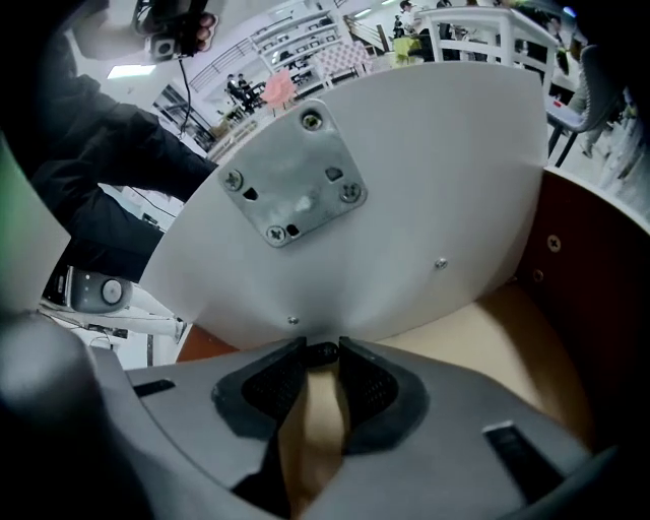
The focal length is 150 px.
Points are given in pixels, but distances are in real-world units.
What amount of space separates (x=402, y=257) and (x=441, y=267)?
2.7 centimetres

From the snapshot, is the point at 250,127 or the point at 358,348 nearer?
the point at 358,348

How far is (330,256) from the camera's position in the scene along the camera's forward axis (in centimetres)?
6.6

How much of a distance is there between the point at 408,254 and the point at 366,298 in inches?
1.29

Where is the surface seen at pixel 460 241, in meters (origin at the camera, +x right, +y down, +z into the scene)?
(0.067, -0.010, 0.060)

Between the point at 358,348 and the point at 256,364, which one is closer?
the point at 256,364

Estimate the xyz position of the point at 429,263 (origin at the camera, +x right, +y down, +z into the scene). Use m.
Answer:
(0.053, 0.001, 0.068)

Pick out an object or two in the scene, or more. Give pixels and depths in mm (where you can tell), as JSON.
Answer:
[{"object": "screwdriver", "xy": [322, 350], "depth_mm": 105}, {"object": "metal plate", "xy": [291, 192]}]

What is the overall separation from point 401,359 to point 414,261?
0.160 ft

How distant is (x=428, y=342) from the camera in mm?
106

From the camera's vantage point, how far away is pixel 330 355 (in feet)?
0.342

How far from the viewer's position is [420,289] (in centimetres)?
7.9

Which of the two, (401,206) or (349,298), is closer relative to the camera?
(401,206)

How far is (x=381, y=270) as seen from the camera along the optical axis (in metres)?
0.070

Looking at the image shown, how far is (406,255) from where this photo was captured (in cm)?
6.5

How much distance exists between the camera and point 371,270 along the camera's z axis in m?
0.071

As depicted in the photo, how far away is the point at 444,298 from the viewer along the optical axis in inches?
3.31
